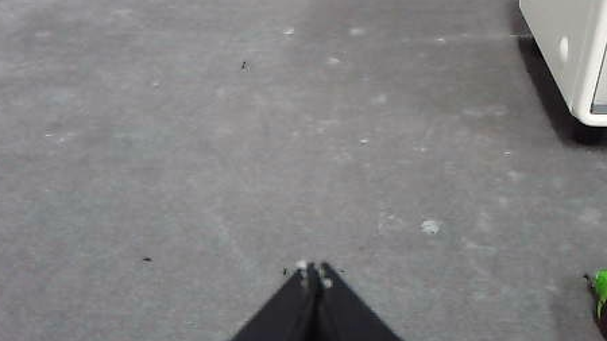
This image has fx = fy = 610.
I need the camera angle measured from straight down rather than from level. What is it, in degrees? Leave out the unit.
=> 56
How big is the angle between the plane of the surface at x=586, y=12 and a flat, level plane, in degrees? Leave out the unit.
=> 89
